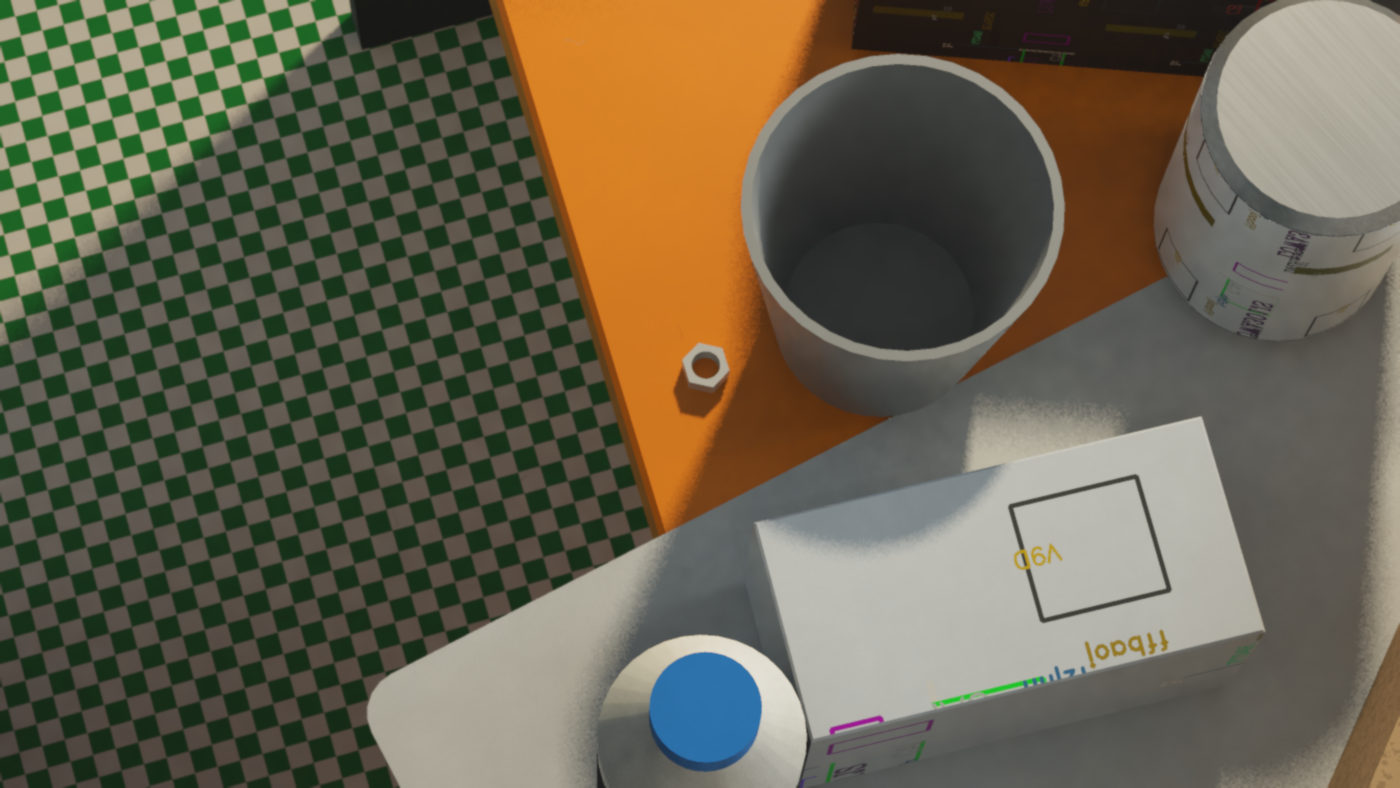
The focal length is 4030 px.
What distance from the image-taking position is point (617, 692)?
1.108 meters

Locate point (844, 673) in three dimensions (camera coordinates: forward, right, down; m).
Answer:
(1.138, 0.041, 0.079)

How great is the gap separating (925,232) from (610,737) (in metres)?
0.223

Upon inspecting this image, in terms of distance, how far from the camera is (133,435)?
197.0 centimetres

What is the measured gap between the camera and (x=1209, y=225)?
118.1 cm

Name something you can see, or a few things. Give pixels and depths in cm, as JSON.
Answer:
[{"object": "can", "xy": [1288, 171], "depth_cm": 114.3}, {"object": "cup", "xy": [898, 227], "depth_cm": 124.7}]

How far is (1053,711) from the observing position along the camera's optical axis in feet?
3.877

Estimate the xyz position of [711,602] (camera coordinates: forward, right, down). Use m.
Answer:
(1.216, 0.003, 0.063)

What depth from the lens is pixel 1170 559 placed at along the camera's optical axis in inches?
45.26

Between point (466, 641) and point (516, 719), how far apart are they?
28 mm

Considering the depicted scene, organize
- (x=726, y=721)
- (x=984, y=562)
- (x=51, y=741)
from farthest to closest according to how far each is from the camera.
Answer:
(x=51, y=741)
(x=984, y=562)
(x=726, y=721)

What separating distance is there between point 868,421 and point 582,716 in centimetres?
12.7

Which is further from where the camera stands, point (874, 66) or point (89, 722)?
point (89, 722)

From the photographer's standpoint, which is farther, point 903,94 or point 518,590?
point 518,590

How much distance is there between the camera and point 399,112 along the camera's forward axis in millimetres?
2021

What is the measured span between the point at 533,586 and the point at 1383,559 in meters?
0.785

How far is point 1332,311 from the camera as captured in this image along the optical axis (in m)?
1.218

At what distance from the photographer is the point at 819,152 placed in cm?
119.0
